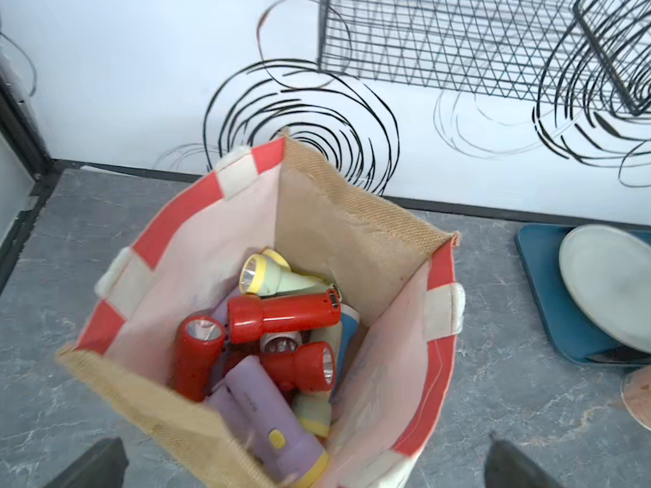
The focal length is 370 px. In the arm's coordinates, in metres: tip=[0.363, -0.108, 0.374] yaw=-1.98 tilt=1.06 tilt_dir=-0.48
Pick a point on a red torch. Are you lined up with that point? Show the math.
Red torch: pixel (198, 349)
Spot straight below the gripper: (273, 482)
Error right in the image ≈ -0.071 m
Error up in the image ≈ 0.111 m
Image right, in the arm's axes = (cos(yaw), sin(yaw)) = (cos(-1.98), sin(-1.98)) = (-0.398, -0.917)
Image up, in the arm's axes = (-sin(yaw), cos(yaw)) = (0.917, -0.398)
Move = error right * image right + error up * image up = -0.071 * (-0.398, -0.917) + 0.111 * (0.917, -0.398) = (0.130, 0.021) m
New position = tip + move = (0.363, -0.108) + (0.130, 0.021) = (0.493, -0.087) m
Length of the move = sqrt(0.130^2 + 0.021^2) = 0.132 m
Lined up (within 0.02 m)? 0.132 >= 0.02, so no
